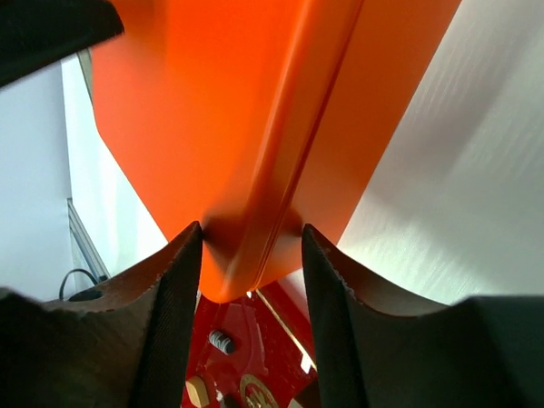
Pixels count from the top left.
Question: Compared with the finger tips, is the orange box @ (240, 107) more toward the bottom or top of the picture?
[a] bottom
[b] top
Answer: b

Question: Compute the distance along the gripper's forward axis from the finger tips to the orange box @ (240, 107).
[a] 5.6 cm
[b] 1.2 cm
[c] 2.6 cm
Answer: b

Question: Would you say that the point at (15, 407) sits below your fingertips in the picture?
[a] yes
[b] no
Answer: a

